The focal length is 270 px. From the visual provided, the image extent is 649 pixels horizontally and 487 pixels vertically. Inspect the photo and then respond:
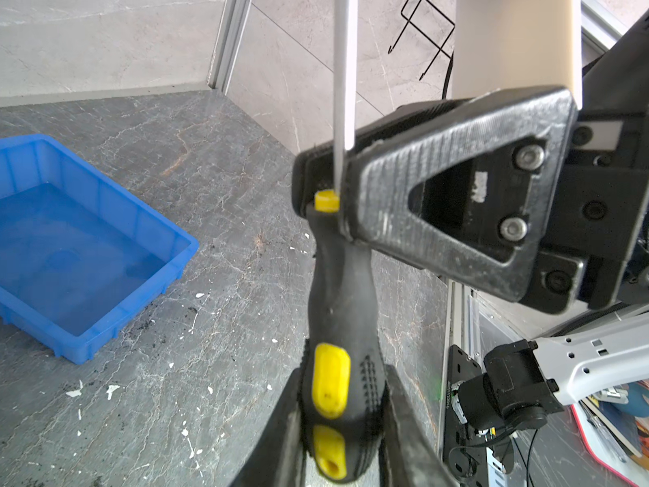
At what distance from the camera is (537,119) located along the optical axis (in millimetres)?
67

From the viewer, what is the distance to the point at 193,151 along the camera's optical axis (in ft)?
1.666

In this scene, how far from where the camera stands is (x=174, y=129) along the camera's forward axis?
0.523m

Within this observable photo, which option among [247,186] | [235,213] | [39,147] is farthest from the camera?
[247,186]

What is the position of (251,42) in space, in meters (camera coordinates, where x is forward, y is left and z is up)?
(0.615, 0.163, 0.427)

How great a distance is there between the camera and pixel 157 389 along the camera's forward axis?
0.278 metres

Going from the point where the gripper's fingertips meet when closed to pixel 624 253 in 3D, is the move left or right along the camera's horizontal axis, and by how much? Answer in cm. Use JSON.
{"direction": "right", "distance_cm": 8.5}

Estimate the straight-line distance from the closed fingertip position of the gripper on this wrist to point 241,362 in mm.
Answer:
264

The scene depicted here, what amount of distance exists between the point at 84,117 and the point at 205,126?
0.607 feet

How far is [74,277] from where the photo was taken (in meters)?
0.301

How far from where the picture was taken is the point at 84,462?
23.1cm

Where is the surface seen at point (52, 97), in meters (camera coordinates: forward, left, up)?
(0.449, 0.421, 0.214)

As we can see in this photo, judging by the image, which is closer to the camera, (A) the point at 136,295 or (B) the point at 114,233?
(A) the point at 136,295

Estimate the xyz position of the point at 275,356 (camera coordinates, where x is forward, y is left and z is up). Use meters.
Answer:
(0.349, 0.059, -0.130)

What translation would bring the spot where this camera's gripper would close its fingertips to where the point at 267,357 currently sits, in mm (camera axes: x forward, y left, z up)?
(249, 74, -82)

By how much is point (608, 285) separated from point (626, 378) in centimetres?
33.6

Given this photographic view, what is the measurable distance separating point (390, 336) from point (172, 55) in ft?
2.237

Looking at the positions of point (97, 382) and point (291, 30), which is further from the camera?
point (291, 30)

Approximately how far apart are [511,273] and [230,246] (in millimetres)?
390

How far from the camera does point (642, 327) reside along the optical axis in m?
0.272

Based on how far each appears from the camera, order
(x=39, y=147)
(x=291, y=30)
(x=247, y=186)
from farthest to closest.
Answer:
1. (x=291, y=30)
2. (x=247, y=186)
3. (x=39, y=147)

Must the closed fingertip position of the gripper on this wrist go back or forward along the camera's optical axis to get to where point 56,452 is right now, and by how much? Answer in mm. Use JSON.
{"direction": "forward", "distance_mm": 132}

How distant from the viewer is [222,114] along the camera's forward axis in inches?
24.95

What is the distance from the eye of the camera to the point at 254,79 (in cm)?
65.6

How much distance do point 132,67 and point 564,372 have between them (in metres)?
0.822

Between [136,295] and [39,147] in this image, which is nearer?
[136,295]

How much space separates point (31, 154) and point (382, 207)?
419 millimetres
